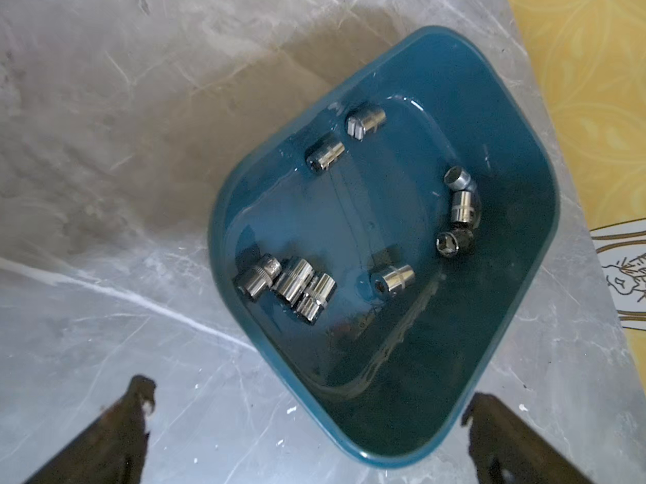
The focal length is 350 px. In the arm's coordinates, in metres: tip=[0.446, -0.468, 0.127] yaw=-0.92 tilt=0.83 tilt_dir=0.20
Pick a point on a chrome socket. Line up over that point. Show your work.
Chrome socket: pixel (319, 290)
Spot straight below the gripper: (216, 363)
Gap right in the picture ≈ 0.064 m
Gap up in the picture ≈ 0.039 m
Picture right, in the arm's axes = (cos(yaw), sin(yaw)) = (cos(-0.92), sin(-0.92)) = (0.606, -0.796)
Picture up, in the arm's axes = (-sin(yaw), cos(yaw)) = (0.796, 0.606)
Move = gap right × picture right + gap up × picture up = 0.064 × (0.606, -0.796) + 0.039 × (0.796, 0.606) = (0.070, -0.027) m
Target = tip + move = (0.446, -0.468) + (0.070, -0.027) = (0.516, -0.495) m
Distance to move = √(0.070² + (-0.027)²) = 0.075 m
Lined up already (within 0.02 m)? 0.075 ≥ 0.02, so no
